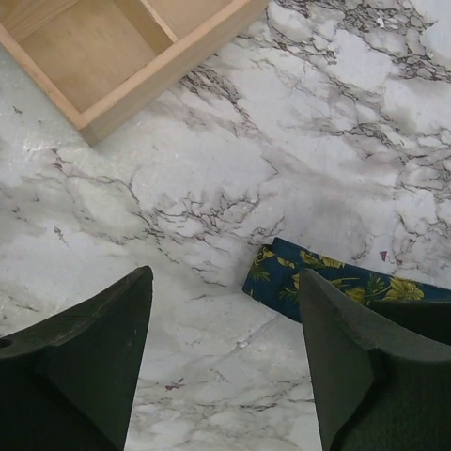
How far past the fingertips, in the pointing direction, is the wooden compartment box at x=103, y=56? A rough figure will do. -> 0.17 metres
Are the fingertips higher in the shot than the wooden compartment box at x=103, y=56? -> No
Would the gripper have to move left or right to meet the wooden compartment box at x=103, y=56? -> Left
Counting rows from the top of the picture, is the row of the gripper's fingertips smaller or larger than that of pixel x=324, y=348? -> Smaller
